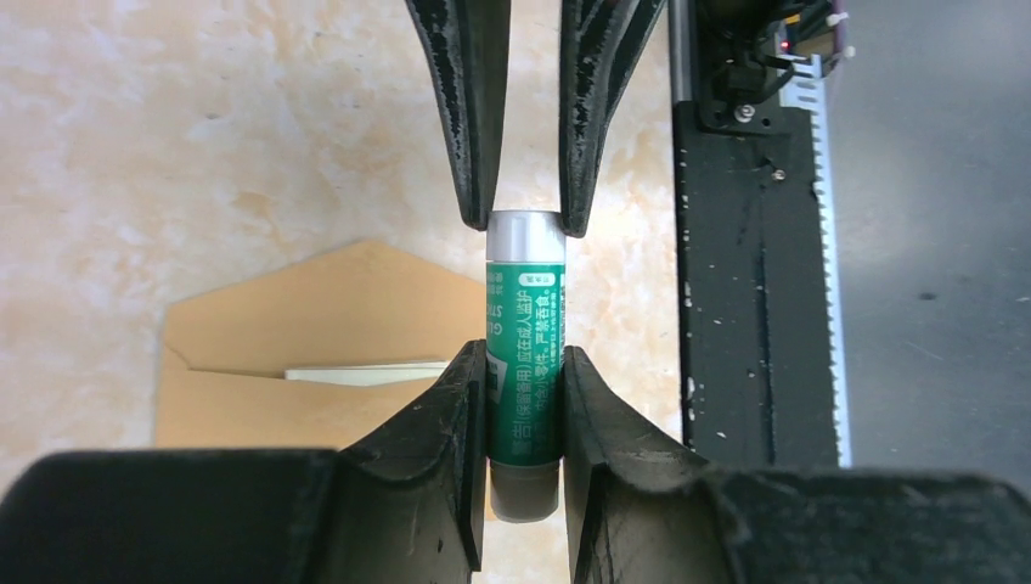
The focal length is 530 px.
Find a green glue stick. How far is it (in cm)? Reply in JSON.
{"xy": [524, 231], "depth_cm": 11.9}
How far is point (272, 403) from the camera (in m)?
0.295
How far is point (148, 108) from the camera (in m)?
0.303
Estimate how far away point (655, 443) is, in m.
0.079
